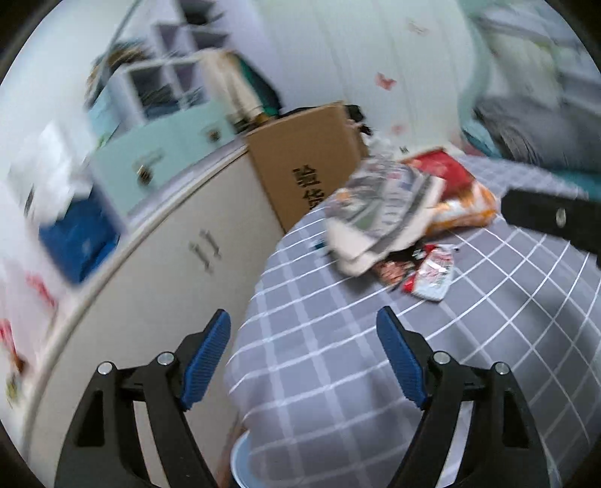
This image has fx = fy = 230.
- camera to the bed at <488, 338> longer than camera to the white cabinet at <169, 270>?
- No.
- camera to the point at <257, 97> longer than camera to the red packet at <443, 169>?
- Yes.
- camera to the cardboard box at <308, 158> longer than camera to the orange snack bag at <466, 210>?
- Yes.
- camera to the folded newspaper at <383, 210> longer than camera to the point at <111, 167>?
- No.
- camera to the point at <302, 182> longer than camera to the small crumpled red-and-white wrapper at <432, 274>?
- Yes.
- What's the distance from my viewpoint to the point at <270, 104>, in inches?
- Maybe 42.0 inches.
